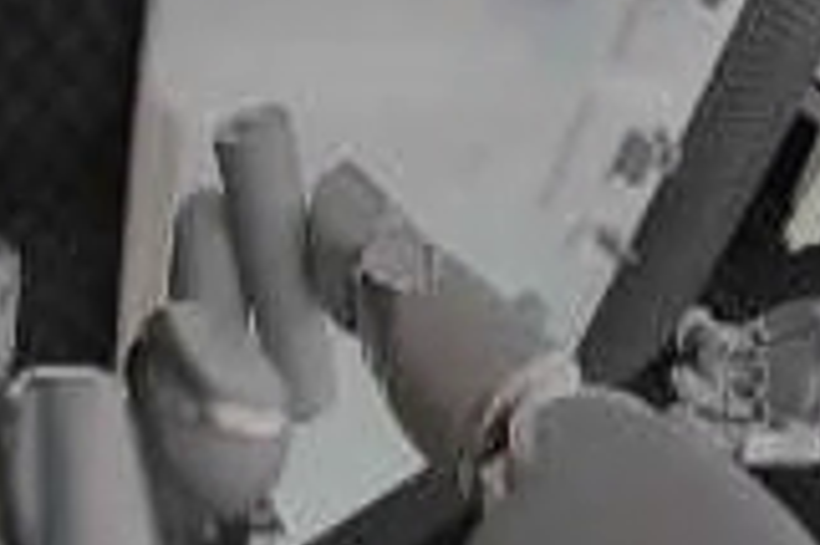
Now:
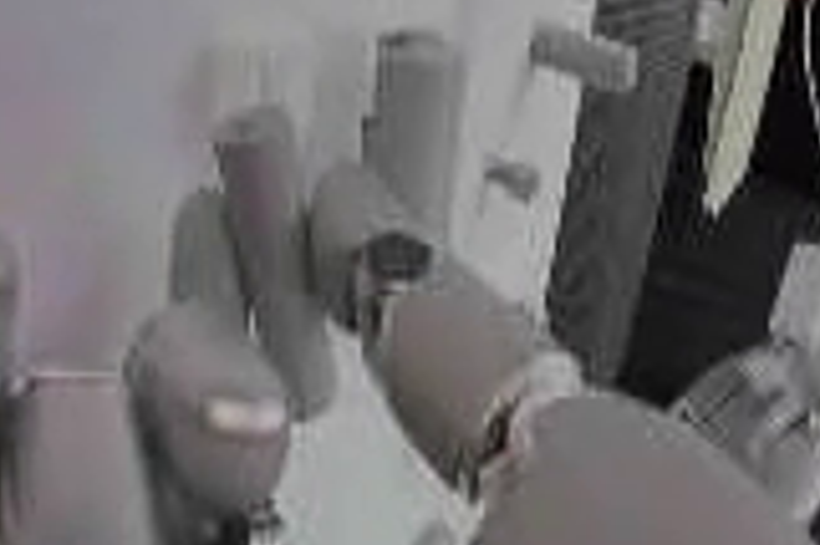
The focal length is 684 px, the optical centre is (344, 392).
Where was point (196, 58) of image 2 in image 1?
out of view
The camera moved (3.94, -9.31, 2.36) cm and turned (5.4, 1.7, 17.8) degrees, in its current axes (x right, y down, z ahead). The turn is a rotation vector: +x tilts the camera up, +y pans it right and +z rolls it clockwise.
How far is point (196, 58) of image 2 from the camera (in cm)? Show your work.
Same point in image 1: out of view, so can't triangulate
Depth by eye ≈ 13.8 cm
